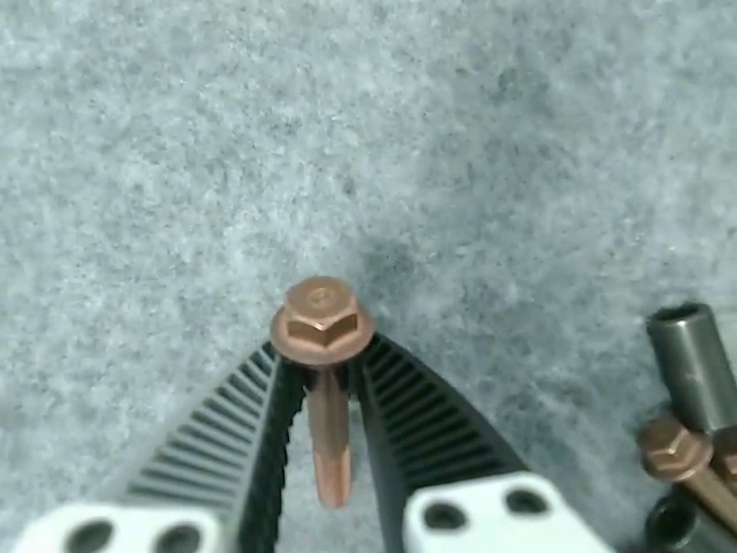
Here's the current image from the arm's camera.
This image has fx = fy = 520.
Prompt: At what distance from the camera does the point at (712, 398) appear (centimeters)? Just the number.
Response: 14.8

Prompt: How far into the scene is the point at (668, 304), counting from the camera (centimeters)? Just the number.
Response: 16.4

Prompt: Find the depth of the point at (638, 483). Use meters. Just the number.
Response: 0.167

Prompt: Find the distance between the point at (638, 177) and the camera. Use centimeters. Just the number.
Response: 16.3

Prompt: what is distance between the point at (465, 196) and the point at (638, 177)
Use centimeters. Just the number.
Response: 5.5

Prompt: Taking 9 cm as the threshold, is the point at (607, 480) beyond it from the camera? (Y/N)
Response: Y

